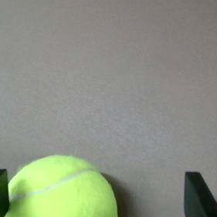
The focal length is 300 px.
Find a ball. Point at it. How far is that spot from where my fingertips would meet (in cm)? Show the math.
Where the fingertips would meet: at (99, 178), depth ≈ 16.4 cm
Ball: at (57, 205), depth ≈ 13.8 cm
Forward = object depth - fingertip depth = 13.8 - 16.4 = -2.6 cm
Right of the fingertips ≈ -1.8 cm
Down from the fingertips ≈ 0.3 cm
Total distance = √(forward² + right² + down²) = √((-2.6)² + (-1.8)² + 0.3²) = 3.2 cm
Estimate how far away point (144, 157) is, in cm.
19.3
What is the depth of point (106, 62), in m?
0.229
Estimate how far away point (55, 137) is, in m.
0.214
